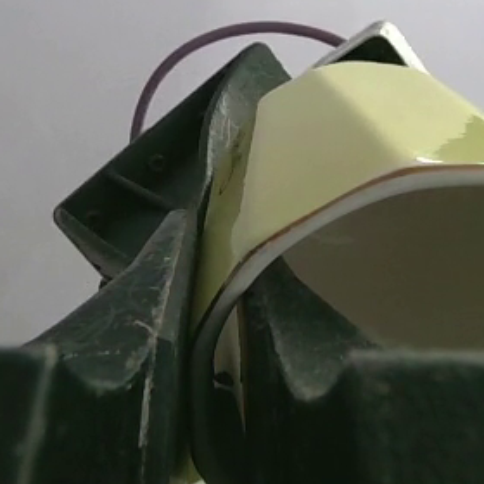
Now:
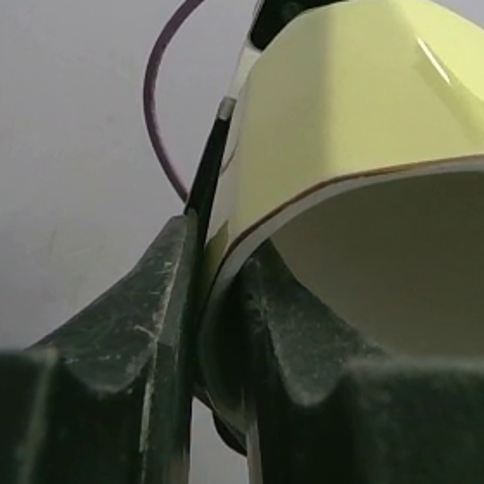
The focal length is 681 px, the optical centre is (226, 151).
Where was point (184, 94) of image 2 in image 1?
[82, 118]
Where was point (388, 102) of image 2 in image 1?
moved
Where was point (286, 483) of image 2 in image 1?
on the gripper
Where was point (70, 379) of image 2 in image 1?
on the gripper
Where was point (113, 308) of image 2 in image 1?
on the gripper
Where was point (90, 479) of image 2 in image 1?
on the gripper
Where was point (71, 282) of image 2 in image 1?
out of view
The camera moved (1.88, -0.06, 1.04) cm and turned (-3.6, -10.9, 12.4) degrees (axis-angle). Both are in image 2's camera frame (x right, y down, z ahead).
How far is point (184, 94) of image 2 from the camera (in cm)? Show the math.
Match in image 1: (82, 118)
Lens distortion: small
With the camera's turn undone = (82, 118) rotated by (3.6, 10.9, -12.4) degrees = (204, 94)
Disparity in x = 204 - 184 = 20 px
Pixels from centre = 204 - 226 = -22 px
Depth = (focal length * move right - pixels from centre * move ahead) / disparity = (681 * 1.88 - (-22) * 1.04) / 20 = (1280.28 - (-22.88)) / 20 = 1303.16 / 20 = 65.2 cm
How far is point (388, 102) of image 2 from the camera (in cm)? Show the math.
Match in image 1: it moved, so can't triangulate
Estimated depth ~ 12.2 cm
